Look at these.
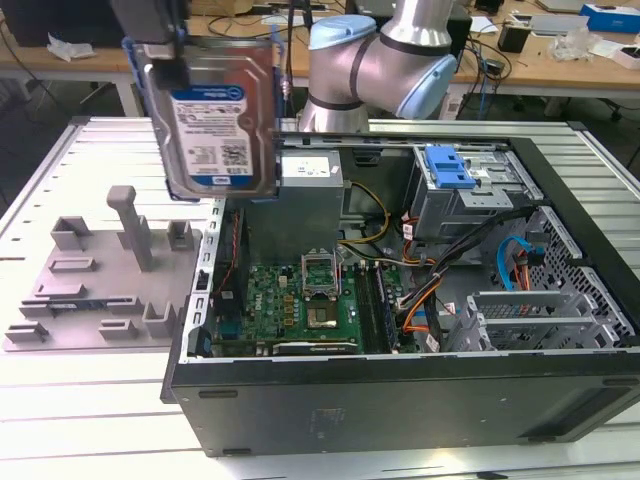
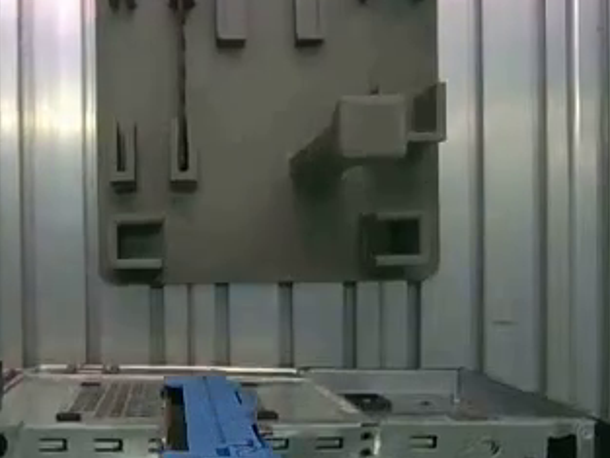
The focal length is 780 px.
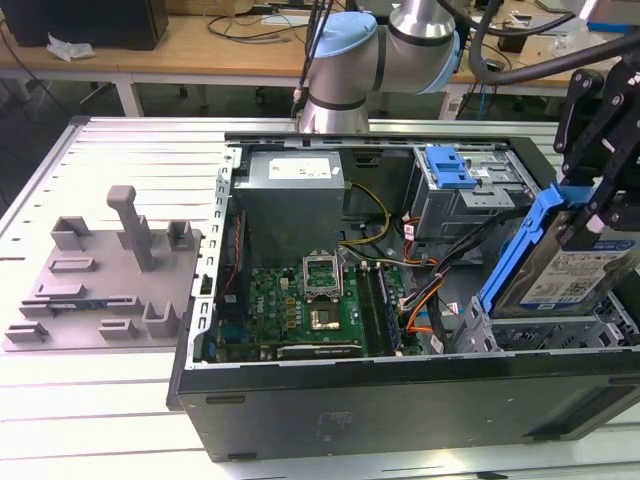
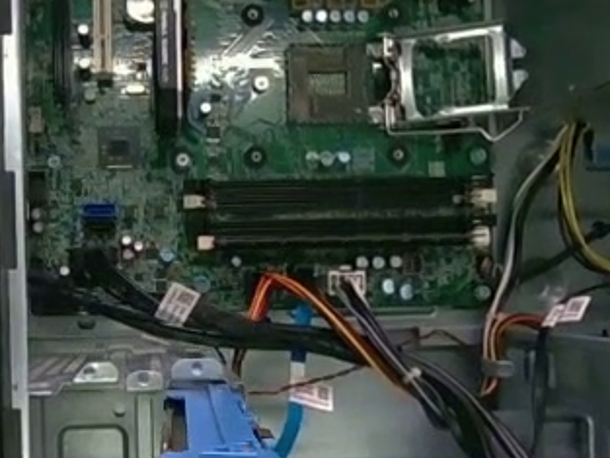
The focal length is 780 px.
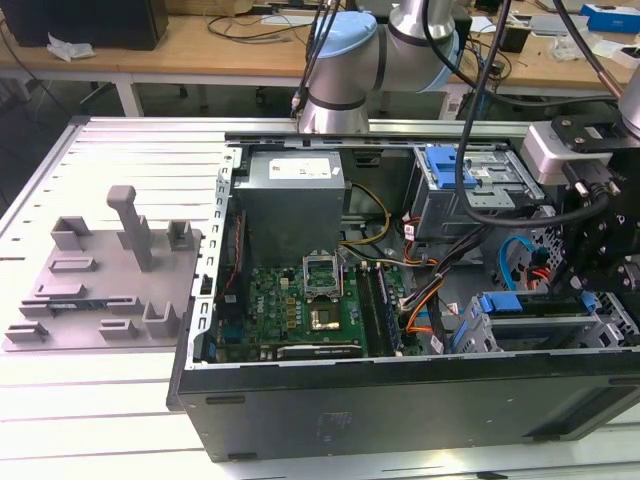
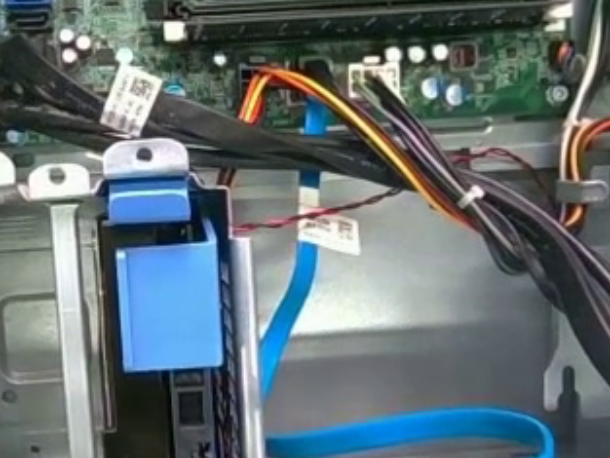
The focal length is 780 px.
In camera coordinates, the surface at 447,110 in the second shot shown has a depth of fifty-one centimetres.
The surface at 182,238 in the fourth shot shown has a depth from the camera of forty centimetres.
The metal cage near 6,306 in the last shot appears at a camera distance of thirty centimetres.
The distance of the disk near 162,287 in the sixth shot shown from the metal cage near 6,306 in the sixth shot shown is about seventeen centimetres.
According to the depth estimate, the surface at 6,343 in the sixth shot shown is thirty centimetres from the camera.
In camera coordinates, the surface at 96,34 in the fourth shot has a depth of thirty-nine centimetres.
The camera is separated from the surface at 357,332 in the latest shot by thirty-three centimetres.
